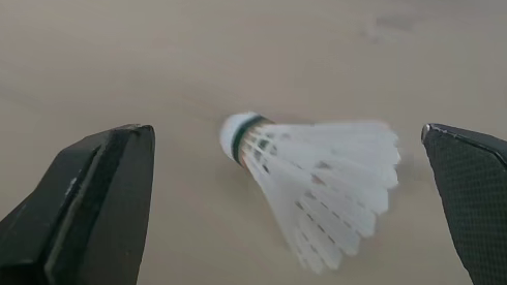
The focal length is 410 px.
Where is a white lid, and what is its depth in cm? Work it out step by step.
Location: (235, 121)
Opposite edges: (223, 151), (245, 113)
Size in pixels = sqrt((245 - 223)^2 + (151 - 113)^2) = 44 px
Real size ≈ 2.1 cm
Distance from the camera = focal length * real size / size in pixels = 410 * 2.1 / 44 = 19.6 cm
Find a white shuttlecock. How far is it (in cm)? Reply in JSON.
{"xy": [325, 176], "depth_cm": 15.2}
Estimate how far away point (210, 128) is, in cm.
21.0
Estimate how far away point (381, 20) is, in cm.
29.8
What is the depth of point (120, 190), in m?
0.072
